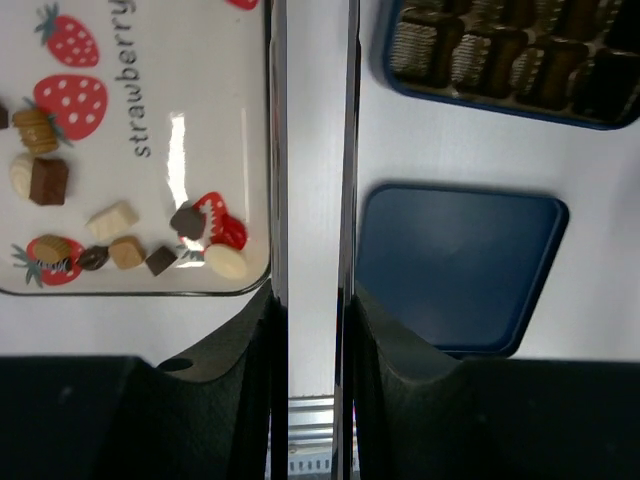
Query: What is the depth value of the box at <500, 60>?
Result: 28.4 cm
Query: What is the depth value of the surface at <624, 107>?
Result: 26.7 cm
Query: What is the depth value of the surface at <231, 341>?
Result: 8.8 cm
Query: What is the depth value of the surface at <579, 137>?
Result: 32.5 cm
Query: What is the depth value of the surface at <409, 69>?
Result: 28.9 cm
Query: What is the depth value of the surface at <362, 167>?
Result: 32.5 cm
